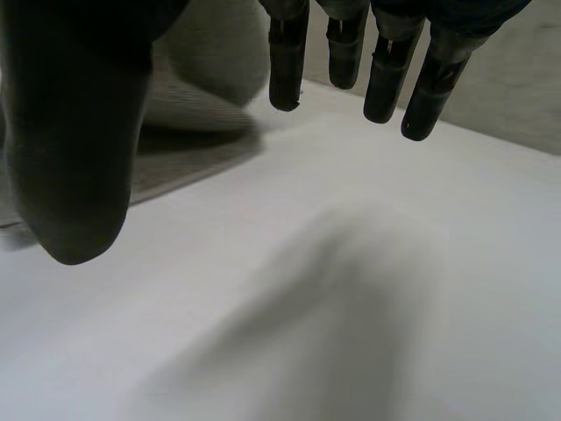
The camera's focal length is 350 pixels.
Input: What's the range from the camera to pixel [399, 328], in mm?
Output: around 243mm
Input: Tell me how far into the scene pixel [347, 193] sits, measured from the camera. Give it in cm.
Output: around 38.1cm
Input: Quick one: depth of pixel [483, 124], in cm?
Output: around 58.7cm
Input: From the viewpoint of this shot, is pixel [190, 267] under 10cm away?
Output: no
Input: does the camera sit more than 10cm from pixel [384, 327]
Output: yes
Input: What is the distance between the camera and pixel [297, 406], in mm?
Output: around 194mm
